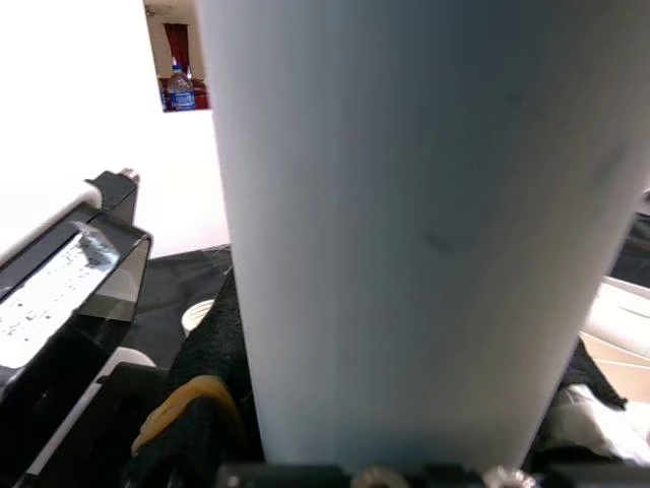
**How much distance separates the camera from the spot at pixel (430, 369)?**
5.4 centimeters

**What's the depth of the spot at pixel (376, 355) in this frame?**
5.4 centimeters

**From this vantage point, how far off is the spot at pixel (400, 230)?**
4.5 centimeters

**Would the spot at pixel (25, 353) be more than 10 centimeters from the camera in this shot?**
no

